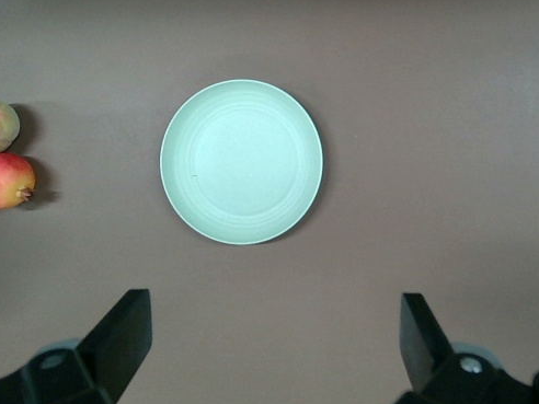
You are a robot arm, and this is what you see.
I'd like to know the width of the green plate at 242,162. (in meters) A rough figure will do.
0.23 meters
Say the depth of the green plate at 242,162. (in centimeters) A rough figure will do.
60 centimeters
